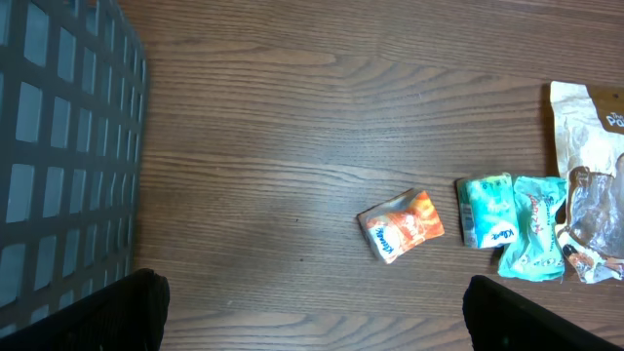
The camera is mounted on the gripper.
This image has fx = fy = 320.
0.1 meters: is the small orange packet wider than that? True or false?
false
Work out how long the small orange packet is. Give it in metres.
0.076
